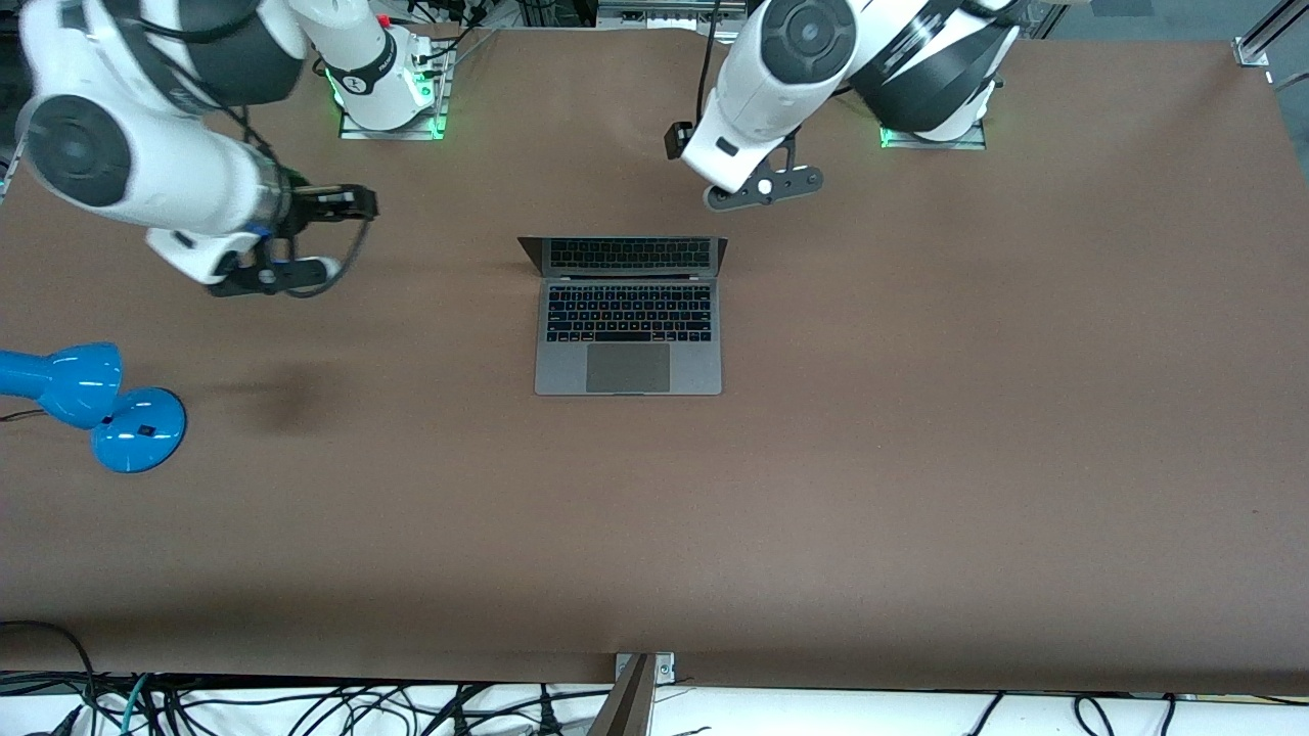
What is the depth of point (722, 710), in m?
0.951
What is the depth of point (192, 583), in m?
0.999
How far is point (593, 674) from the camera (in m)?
0.949
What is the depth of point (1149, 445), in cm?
106.9
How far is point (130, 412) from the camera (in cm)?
104.4
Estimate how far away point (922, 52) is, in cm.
50.4
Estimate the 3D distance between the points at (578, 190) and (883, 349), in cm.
60.6
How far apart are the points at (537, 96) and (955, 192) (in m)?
0.801
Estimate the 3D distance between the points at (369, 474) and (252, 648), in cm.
28.5
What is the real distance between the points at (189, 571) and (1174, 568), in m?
1.485
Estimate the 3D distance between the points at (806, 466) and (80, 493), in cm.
113.8
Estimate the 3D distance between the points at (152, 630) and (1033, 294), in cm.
148.7
